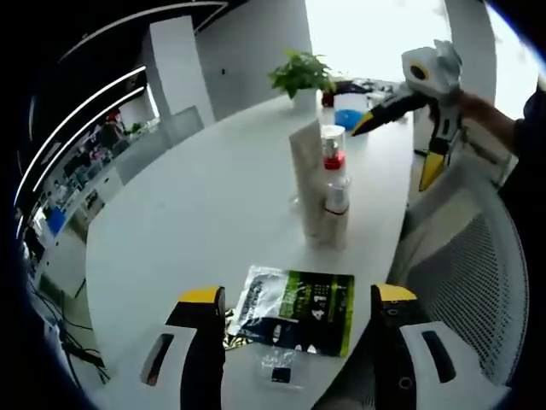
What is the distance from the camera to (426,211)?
0.26 m

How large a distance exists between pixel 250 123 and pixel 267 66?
74.43 inches

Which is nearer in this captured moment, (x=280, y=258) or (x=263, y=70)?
(x=280, y=258)

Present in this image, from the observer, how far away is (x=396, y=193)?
1.125 feet

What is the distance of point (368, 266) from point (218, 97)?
10.916 ft

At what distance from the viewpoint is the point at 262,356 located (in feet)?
0.57

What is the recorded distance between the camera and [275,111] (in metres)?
0.98

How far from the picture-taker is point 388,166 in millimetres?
414

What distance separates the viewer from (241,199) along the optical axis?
40.2cm

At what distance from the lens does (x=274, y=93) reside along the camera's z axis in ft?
7.29

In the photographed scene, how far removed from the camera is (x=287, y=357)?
0.558 ft

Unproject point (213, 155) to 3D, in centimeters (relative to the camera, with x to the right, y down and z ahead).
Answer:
(-29.6, -20.8, 62.6)

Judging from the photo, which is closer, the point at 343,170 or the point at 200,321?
the point at 200,321

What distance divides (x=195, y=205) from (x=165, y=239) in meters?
0.12

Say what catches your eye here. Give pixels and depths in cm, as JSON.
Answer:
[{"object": "flat green-and-black foil sachet", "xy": [299, 310], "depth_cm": 21.4}]

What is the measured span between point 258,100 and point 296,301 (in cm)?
285.8

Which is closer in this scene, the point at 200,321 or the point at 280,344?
the point at 200,321

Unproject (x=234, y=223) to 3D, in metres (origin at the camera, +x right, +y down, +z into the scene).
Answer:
(-0.114, 0.026, 0.351)
